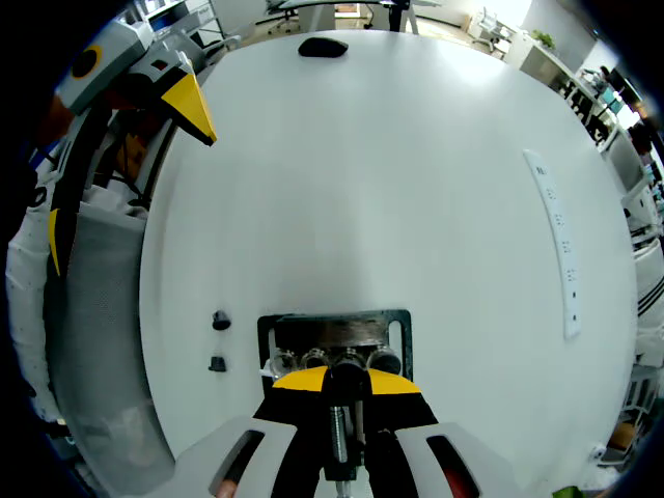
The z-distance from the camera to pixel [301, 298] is 19.3 cm.
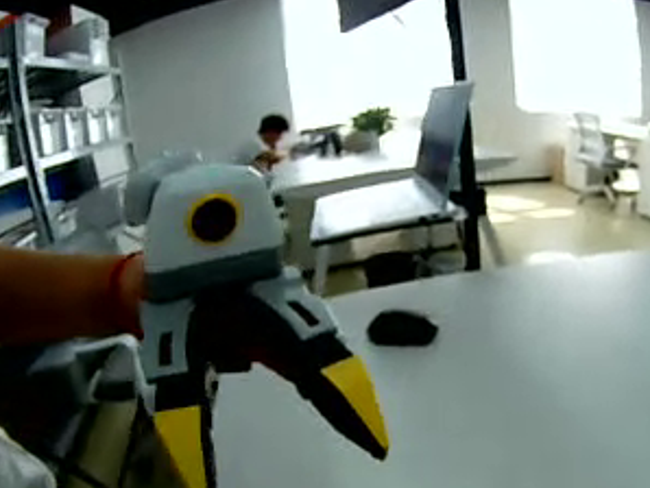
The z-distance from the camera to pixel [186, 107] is 422.8 cm.
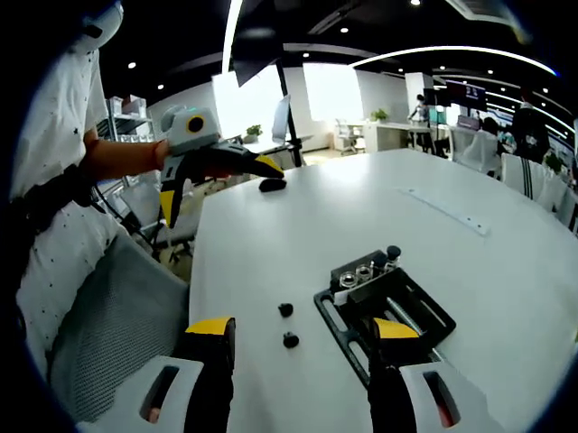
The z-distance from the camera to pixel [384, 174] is 62.2 cm.
